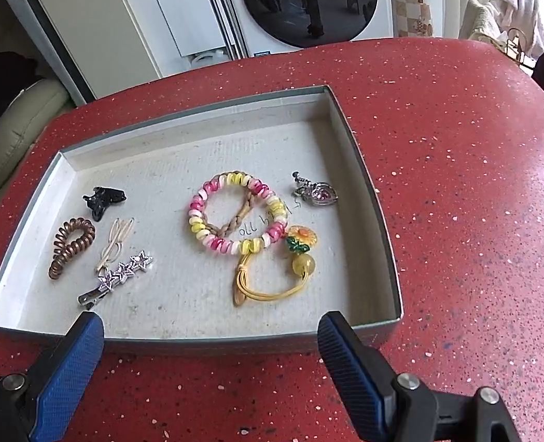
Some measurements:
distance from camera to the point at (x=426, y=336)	16.0 centimetres
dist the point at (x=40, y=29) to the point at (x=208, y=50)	65.7 centimetres
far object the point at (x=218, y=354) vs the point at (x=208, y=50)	the point at (x=208, y=50)
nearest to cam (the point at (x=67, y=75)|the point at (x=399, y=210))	the point at (x=399, y=210)
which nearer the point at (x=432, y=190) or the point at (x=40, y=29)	the point at (x=432, y=190)
